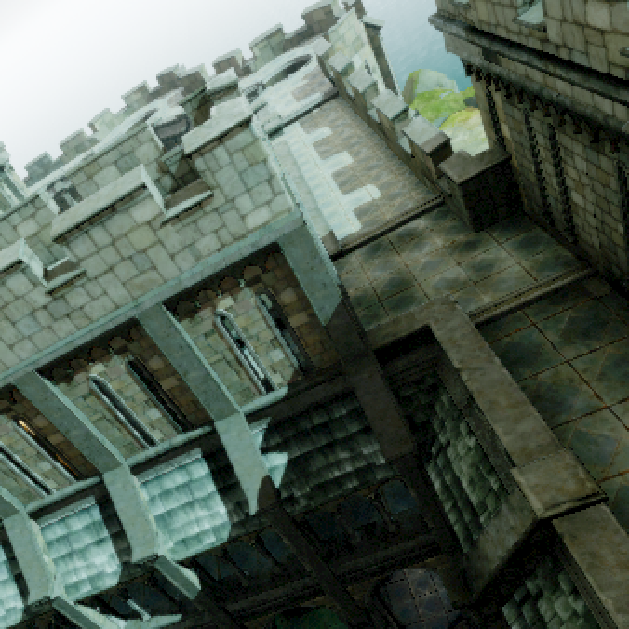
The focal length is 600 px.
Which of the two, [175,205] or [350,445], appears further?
[350,445]

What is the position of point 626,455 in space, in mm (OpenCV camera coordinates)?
(4732, 2259, 10072)

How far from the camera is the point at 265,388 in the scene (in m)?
13.6

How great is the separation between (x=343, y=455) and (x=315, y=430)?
0.83 metres

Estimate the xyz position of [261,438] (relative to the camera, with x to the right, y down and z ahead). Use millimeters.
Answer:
(-1296, 2958, 13882)

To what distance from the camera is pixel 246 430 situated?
13.3 meters

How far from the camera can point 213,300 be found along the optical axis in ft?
39.7

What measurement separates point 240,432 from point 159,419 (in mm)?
1967

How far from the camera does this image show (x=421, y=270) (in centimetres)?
1599

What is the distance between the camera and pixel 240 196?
1093cm

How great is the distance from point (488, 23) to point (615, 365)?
21.8 feet

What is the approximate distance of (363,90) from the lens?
2338 cm

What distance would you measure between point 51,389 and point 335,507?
7.24m

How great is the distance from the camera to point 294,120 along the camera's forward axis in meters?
30.2

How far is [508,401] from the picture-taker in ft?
35.7

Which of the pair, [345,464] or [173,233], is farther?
[345,464]

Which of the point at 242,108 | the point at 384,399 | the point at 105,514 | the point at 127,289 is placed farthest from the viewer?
the point at 105,514

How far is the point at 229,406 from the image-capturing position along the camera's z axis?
13.3 metres

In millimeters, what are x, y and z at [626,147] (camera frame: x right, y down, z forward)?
(4504, -2384, 10277)

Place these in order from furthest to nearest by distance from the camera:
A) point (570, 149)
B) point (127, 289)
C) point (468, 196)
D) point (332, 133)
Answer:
point (332, 133), point (468, 196), point (570, 149), point (127, 289)

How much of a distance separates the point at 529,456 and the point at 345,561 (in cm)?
700

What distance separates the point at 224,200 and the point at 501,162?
747 centimetres

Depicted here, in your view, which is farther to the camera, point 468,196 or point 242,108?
point 468,196
